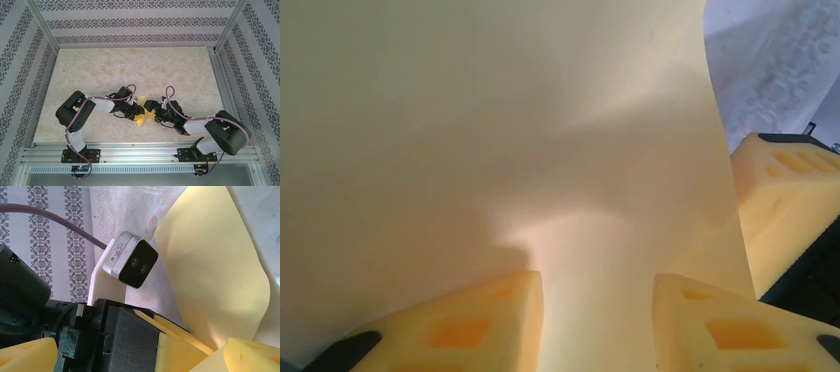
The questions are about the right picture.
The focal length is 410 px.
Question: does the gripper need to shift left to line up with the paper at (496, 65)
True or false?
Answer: true

